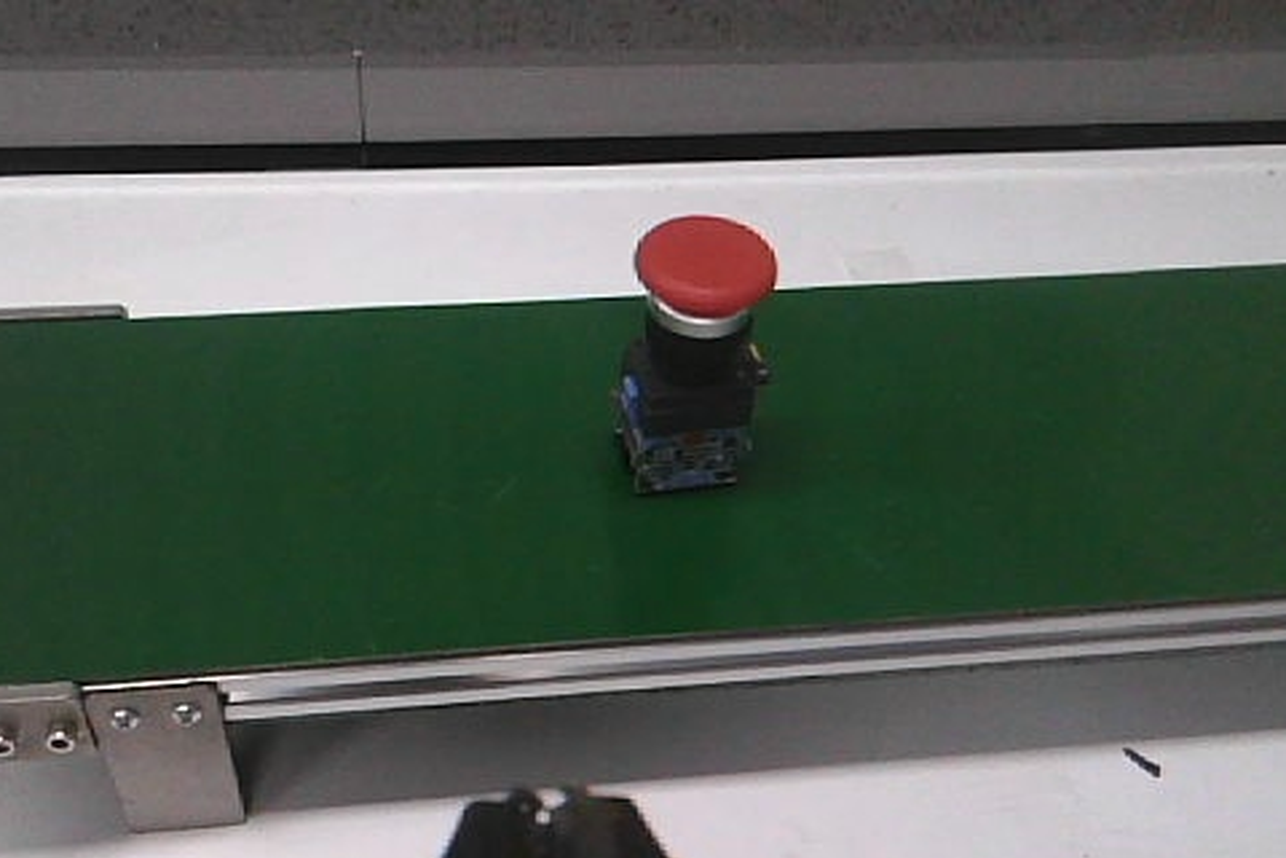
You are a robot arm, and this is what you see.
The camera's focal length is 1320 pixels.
- true width of the red button: 1.5 in
- sensor-to-red button distance: 13.9 in
